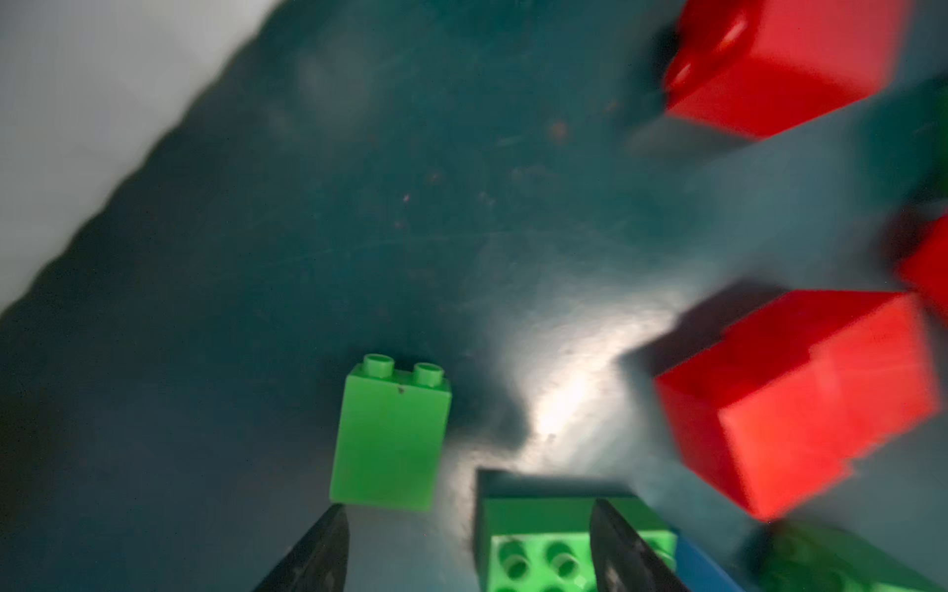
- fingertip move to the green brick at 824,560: 14.1 centimeters to the right, 4.7 centimeters down and 1.4 centimeters forward
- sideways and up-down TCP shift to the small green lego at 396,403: 2.0 centimeters to the left and 2.2 centimeters up
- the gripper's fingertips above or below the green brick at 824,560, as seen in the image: above
